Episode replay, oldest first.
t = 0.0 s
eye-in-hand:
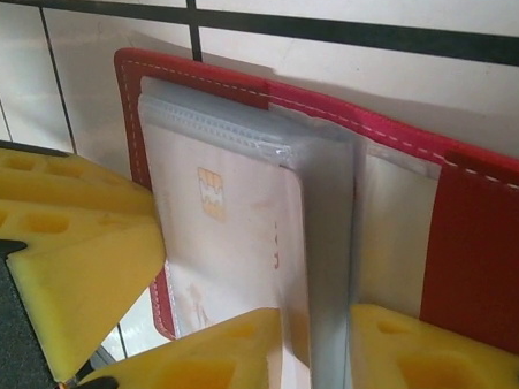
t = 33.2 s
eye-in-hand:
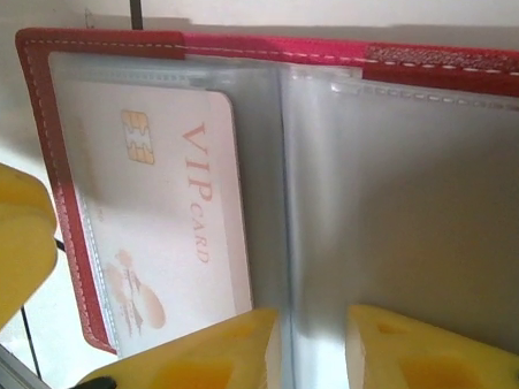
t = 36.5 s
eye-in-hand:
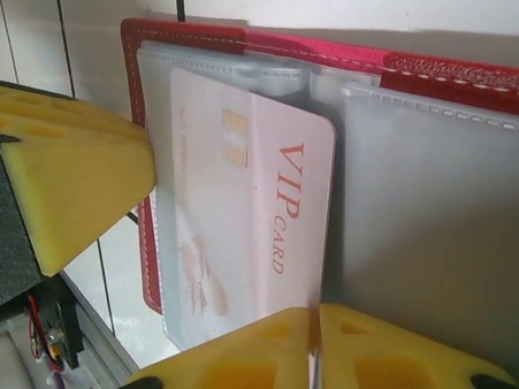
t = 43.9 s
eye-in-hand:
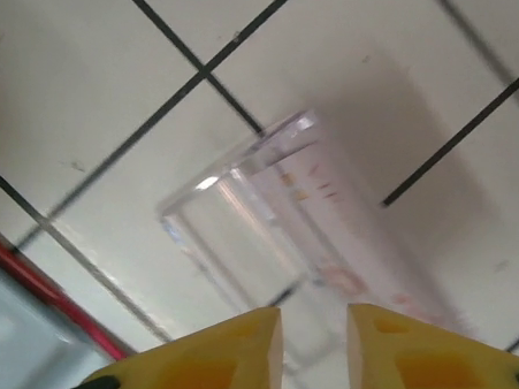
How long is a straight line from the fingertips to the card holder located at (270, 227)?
11.6 cm
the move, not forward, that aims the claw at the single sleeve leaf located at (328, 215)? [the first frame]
0.2 cm right, 2.6 cm up
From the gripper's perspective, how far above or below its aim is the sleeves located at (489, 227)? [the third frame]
3.3 cm up
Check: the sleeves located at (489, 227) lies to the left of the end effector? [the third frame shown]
No
